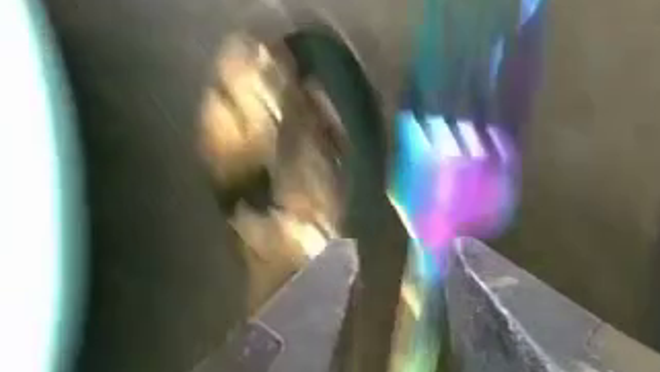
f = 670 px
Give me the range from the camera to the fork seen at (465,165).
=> About 13.7 cm
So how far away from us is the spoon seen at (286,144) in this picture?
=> About 14.3 cm
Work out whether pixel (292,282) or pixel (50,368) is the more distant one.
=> Pixel (50,368)
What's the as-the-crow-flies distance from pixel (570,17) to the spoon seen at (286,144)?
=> About 6.6 cm
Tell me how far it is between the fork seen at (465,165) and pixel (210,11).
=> About 7.5 cm
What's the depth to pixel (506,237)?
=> About 14.5 cm
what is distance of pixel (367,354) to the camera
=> About 15.3 cm
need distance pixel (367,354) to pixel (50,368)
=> About 7.1 cm
